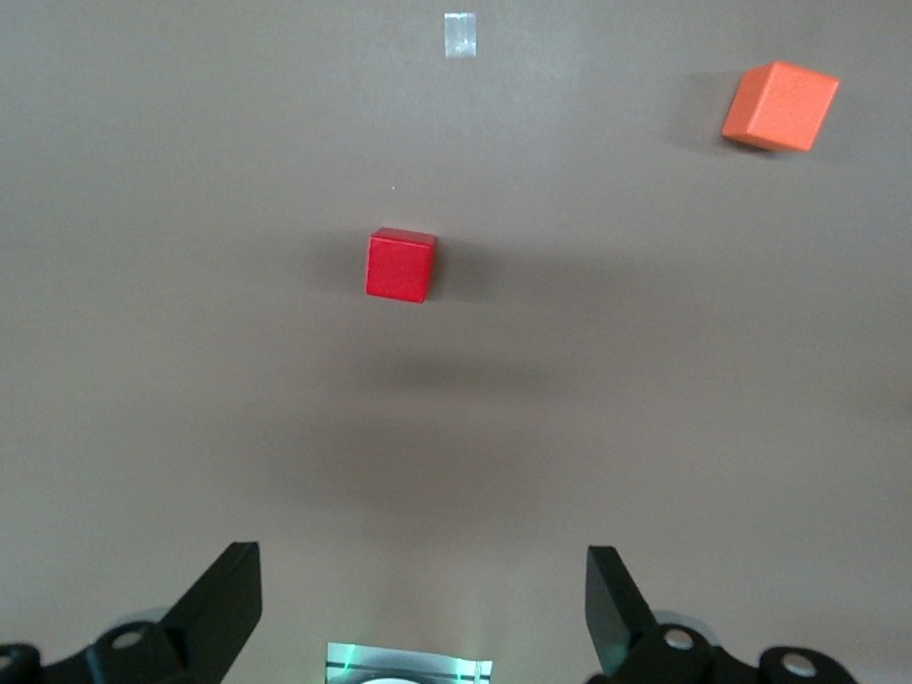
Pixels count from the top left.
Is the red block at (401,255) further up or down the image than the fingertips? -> up
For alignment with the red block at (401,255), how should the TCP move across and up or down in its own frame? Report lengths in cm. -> 3.7 centimeters to the left, 11.1 centimeters up
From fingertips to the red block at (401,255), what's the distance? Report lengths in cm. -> 30.5 centimeters
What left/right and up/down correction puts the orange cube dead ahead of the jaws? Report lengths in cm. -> 23.8 centimeters to the right, 21.4 centimeters up
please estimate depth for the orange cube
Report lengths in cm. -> 39.1 centimeters
